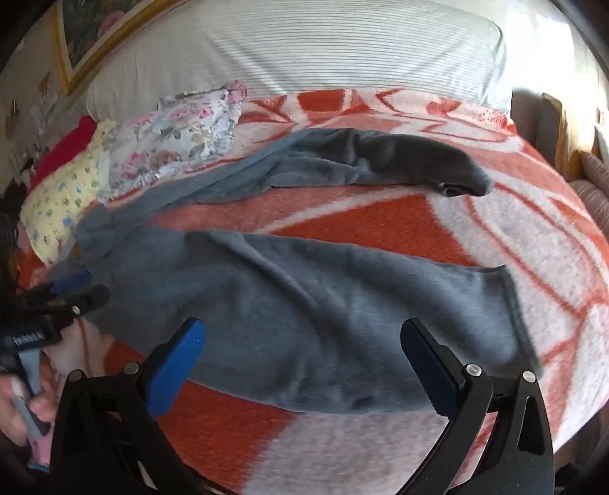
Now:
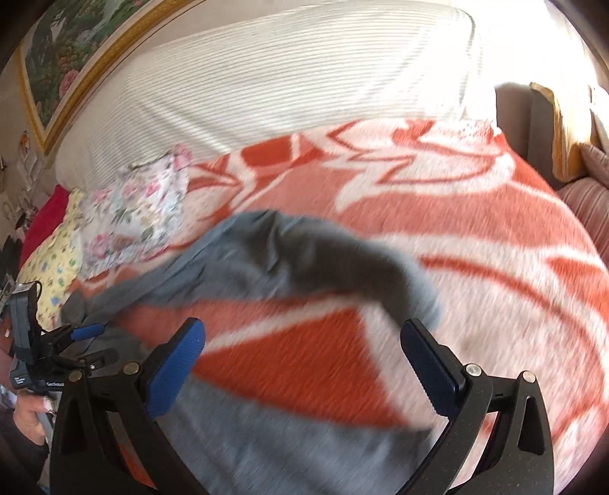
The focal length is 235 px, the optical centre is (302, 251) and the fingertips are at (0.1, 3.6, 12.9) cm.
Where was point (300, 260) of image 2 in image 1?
[381, 155]
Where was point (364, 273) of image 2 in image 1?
[437, 161]
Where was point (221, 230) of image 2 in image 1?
[289, 143]
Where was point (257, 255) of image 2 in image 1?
[333, 156]
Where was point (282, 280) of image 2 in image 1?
[363, 169]
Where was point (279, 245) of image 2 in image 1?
[357, 148]
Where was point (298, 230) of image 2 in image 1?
[378, 136]
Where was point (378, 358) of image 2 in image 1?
[449, 225]
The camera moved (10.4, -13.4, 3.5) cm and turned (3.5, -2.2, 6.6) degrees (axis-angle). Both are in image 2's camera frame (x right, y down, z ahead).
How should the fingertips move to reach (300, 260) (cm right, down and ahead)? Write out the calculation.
Same point in image 1: (381, 155)
Lens distortion: too large to triangulate
Depth by eye ~ 25.7 cm
Right of the camera = (x - centre x) * depth / focal length = (300 - 302) * 25.7 / 235 = -0.2 cm
Down from the camera = (y - centre y) * depth / focal length = (260 - 251) * 25.7 / 235 = 1.0 cm
Offset = (right, down, depth) - fingertips = (-0.2, 1.0, 25.7) - (0.1, 3.6, 12.9) = (-0.3, -2.6, 12.8) cm
Is that point where the fingertips would close? no
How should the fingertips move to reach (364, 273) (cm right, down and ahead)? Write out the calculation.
Same point in image 1: (437, 161)
Lens distortion: too large to triangulate
Depth by eye ~ 20.5 cm
Right of the camera ~ 5.6 cm
Down from the camera ~ 2.0 cm
Offset = (right, down, depth) - fingertips = (5.6, 2.0, 20.5) - (0.1, 3.6, 12.9) = (5.5, -1.6, 7.6) cm
Is that point where the fingertips would close? no
